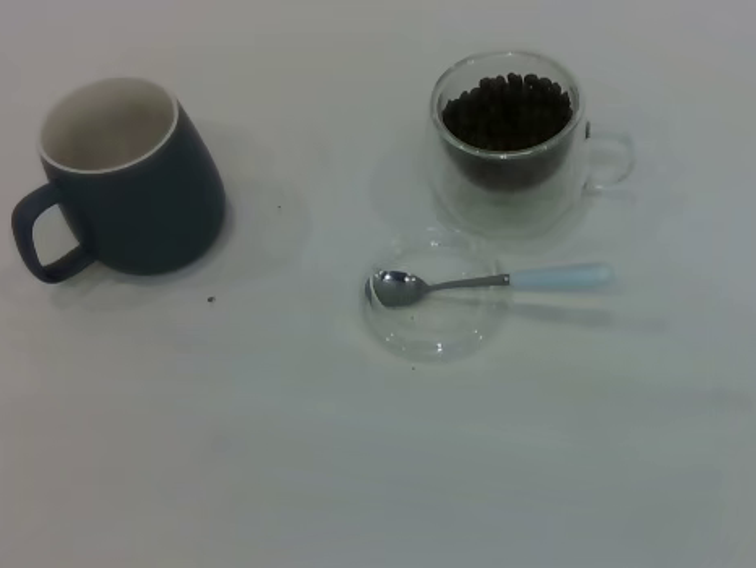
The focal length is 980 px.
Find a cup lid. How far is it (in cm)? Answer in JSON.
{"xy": [430, 331], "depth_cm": 57.1}
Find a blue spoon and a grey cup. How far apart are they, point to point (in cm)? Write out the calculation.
Blue spoon: pixel (490, 283), depth ≈ 58.6 cm
Grey cup: pixel (130, 205), depth ≈ 54.8 cm
Gap across the image ≈ 20.2 cm
Depth gap = 58.6 − 54.8 = 3.8 cm
Straight-line distance = √(gap across the image² + depth gap²) = √(20.2² + 3.8²) = 20.6 cm
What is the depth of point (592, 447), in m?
0.527
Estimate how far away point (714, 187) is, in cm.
61.7
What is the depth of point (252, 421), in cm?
54.5
